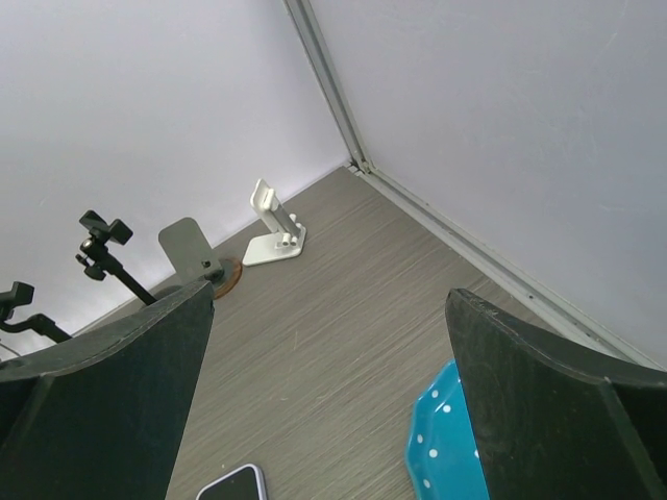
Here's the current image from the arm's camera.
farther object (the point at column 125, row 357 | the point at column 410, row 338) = the point at column 410, row 338
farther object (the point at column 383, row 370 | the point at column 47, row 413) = the point at column 383, row 370
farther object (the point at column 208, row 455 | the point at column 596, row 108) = the point at column 208, row 455
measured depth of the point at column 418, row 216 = 60.8 cm
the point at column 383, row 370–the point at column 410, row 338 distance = 4.9 cm
